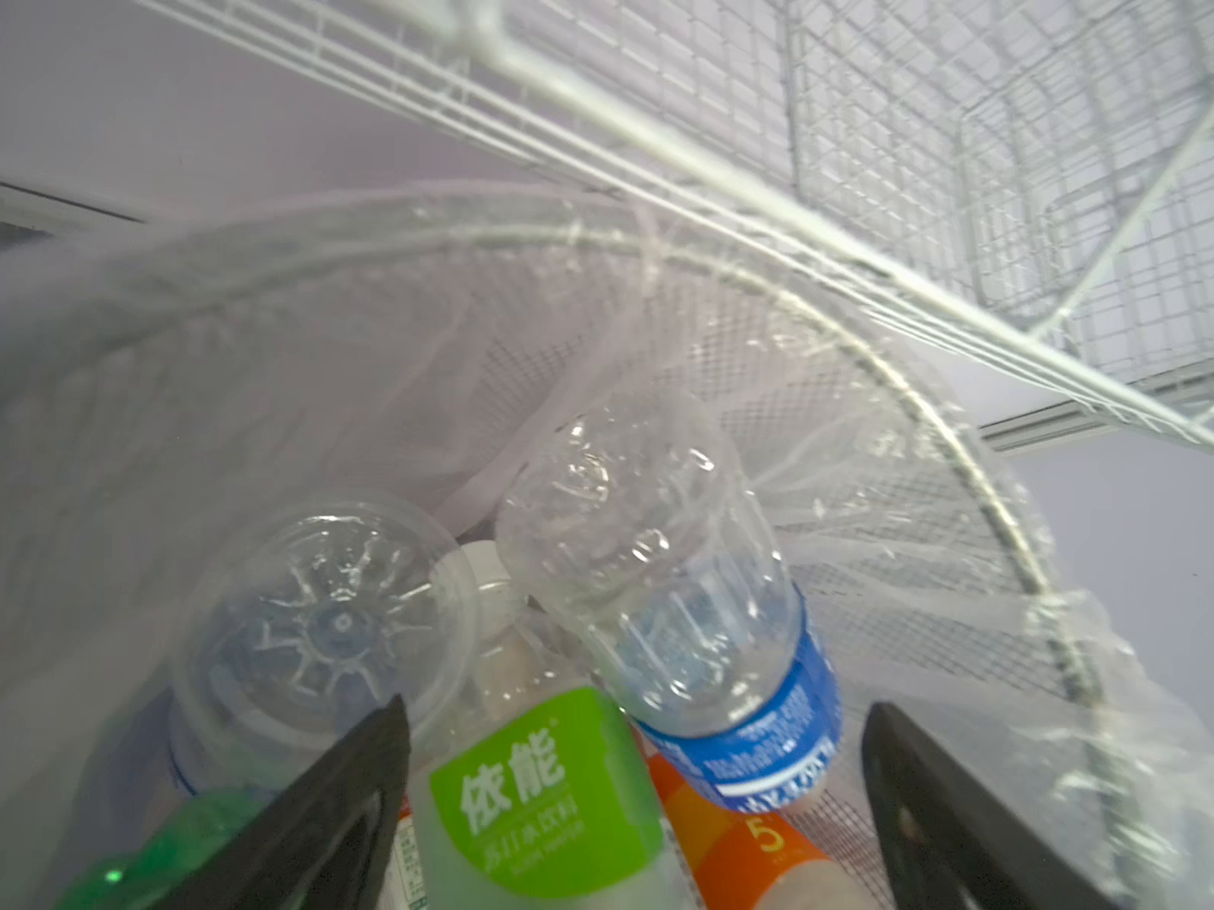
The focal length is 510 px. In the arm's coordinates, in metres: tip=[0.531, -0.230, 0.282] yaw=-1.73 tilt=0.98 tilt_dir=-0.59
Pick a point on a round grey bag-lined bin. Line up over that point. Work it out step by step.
Round grey bag-lined bin: pixel (105, 390)
Where the gripper would land: (536, 722)
Gap right in the image ≈ -0.080 m
Gap up in the image ≈ 0.039 m
Image right, in the arm's axes = (cos(yaw), sin(yaw)) = (cos(-1.73), sin(-1.73)) = (-0.159, -0.987)
Image up, in the arm's axes = (-sin(yaw), cos(yaw)) = (0.987, -0.159)
Move = gap right * image right + gap up * image up = -0.080 * (-0.159, -0.987) + 0.039 * (0.987, -0.159) = (0.051, 0.073) m
Goal = tip + move = (0.531, -0.230) + (0.051, 0.073) = (0.582, -0.157) m
Length of the move = sqrt(0.051^2 + 0.073^2) = 0.089 m
Lined up to begin with (within 0.02 m)? 0.089 >= 0.02, so no
